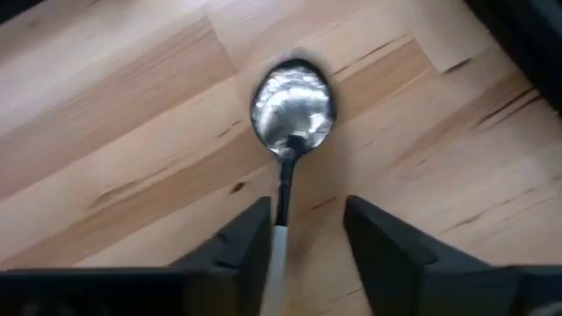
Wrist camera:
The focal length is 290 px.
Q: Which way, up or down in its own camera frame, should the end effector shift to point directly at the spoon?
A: up
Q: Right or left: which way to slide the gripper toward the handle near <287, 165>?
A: left
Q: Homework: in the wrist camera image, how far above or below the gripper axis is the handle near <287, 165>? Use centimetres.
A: 1.6 centimeters up
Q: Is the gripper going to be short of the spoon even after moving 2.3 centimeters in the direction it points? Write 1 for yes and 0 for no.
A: 0
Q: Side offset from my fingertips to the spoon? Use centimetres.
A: 0.8 centimeters to the left
